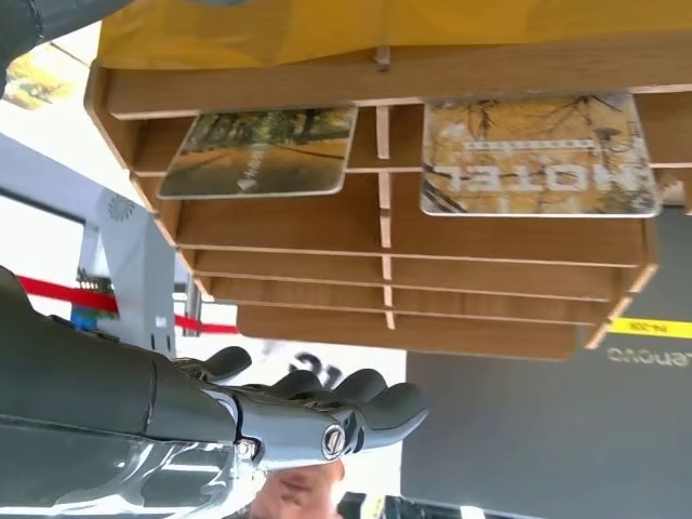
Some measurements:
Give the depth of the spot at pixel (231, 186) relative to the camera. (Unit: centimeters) 13.2 cm
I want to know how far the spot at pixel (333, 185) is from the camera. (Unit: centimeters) 12.6 cm
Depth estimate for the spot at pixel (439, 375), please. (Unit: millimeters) 381 mm
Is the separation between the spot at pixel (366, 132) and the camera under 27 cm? Yes
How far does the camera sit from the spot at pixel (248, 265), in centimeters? 25.7 cm
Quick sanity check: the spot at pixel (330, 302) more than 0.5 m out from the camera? No
